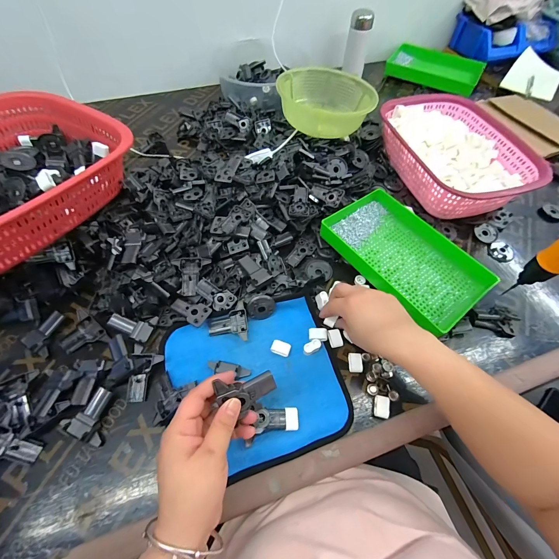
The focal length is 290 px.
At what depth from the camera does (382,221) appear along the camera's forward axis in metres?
0.52

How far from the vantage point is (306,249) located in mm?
501

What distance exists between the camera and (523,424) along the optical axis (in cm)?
27.6

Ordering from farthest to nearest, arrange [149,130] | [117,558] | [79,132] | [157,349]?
[149,130] → [79,132] → [157,349] → [117,558]

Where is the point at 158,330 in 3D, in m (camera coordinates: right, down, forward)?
(-0.174, 0.074, 0.420)

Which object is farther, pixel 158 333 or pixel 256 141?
pixel 256 141

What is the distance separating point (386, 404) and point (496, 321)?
220mm

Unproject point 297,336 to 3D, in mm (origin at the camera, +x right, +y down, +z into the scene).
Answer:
(26, 83, 422)

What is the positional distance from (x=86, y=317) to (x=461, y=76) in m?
1.10

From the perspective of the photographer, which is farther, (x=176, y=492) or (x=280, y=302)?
(x=280, y=302)

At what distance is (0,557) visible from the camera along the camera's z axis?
29.6 cm

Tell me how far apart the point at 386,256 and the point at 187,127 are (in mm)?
533

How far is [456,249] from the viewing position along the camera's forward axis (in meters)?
0.47

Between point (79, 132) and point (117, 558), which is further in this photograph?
point (79, 132)

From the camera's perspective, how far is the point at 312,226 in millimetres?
511

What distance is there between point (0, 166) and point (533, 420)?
0.72 m

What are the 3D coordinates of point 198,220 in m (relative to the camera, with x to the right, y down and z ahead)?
(-0.132, -0.097, 0.475)

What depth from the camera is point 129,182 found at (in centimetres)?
48.6

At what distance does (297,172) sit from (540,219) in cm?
47.4

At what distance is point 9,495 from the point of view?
321mm

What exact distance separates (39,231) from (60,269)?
0.09m

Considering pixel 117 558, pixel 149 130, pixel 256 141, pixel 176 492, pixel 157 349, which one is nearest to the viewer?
pixel 176 492

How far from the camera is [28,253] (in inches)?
14.94
